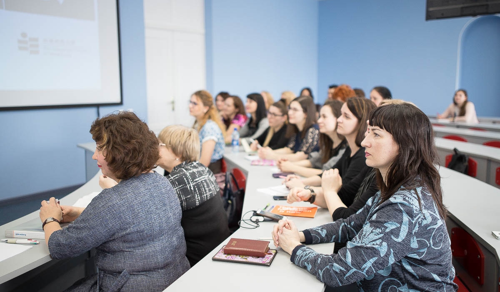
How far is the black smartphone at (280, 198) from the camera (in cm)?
246.1
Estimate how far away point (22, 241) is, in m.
1.68
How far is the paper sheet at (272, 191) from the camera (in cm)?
266.8
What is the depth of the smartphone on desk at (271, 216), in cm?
201.2
